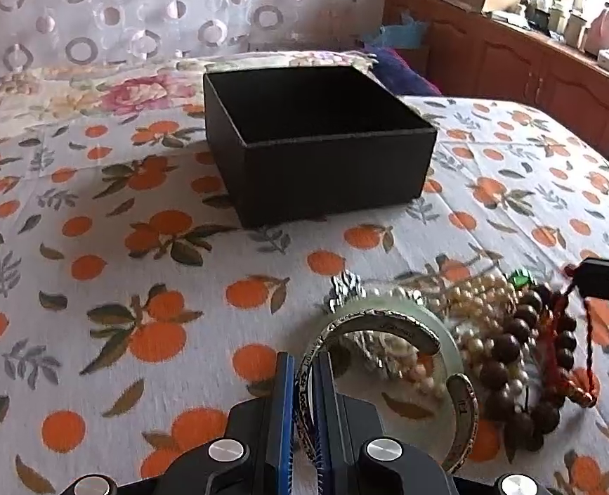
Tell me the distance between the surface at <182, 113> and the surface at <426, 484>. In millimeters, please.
379 mm
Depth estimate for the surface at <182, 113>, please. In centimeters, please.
37.6 cm
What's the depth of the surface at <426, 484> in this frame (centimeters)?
6.2 cm
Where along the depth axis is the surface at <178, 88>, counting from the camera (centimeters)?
111.2 cm
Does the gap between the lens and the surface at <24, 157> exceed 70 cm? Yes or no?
no
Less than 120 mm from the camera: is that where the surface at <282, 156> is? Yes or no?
no
